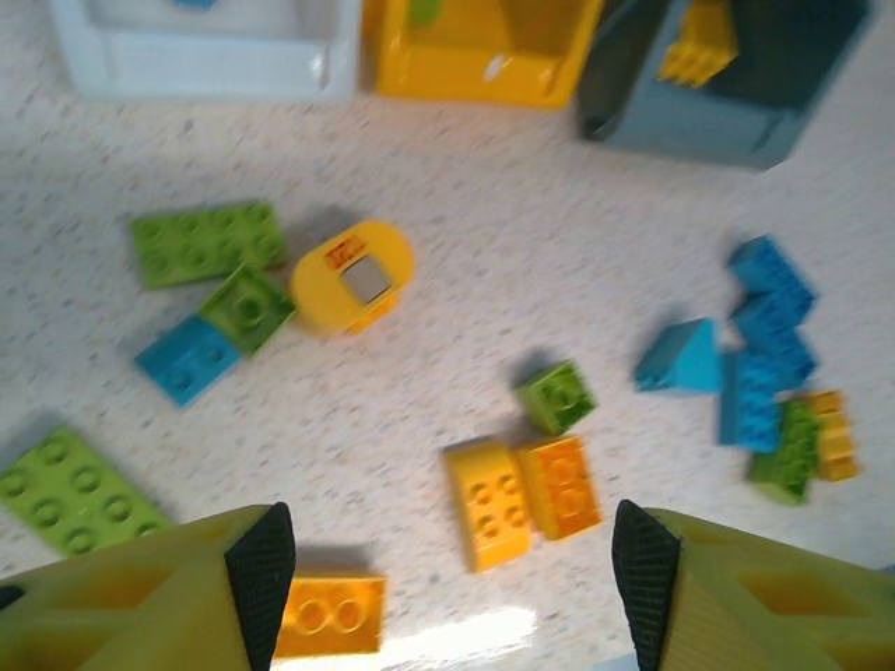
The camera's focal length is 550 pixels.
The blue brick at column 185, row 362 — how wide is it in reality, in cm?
My estimate is 3.1 cm.
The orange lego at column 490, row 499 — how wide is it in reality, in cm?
My estimate is 3.4 cm.
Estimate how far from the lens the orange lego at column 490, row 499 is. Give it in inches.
Roughly 10.5 in.
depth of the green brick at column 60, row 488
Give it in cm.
The green brick at column 60, row 488 sits about 20.4 cm away.
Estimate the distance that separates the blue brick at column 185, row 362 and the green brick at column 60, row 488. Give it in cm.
About 6.4 cm apart.
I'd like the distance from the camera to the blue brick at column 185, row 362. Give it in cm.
22.1 cm, roughly.
